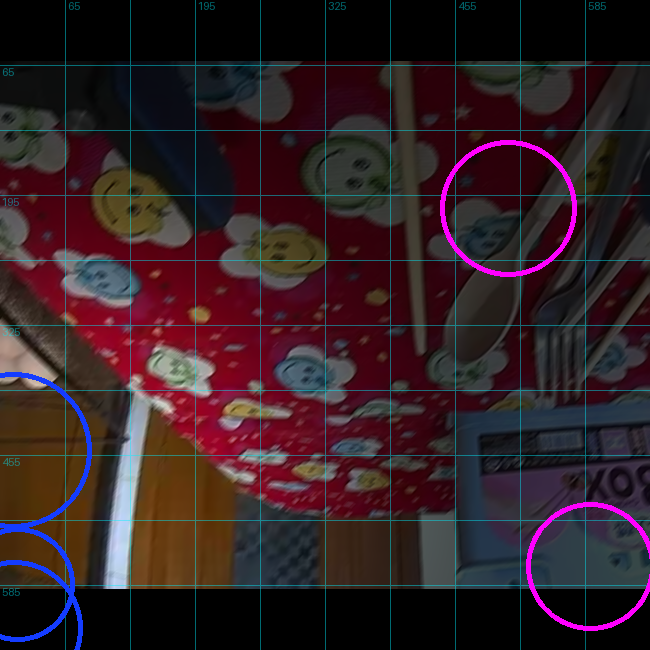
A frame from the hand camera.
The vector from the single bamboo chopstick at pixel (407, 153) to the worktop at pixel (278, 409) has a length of 17.6 centimeters.
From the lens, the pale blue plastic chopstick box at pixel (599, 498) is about 22.2 centimeters away.
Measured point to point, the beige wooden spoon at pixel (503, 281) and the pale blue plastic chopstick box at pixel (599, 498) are 14.7 centimeters apart.
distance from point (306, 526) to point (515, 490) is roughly 123.6 centimeters
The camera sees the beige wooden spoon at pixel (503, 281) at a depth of 16.8 centimeters.
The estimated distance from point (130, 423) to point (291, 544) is 61.4 centimeters.
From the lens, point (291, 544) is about 133.0 centimeters away.
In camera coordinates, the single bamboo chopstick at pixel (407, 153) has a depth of 13.2 centimeters.
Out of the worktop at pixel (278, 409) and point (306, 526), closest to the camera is the worktop at pixel (278, 409).
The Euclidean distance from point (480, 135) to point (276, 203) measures 6.5 centimeters.
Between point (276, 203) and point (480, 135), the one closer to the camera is point (480, 135).
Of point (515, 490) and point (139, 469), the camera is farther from point (139, 469).
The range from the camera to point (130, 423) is 143.3 centimeters.
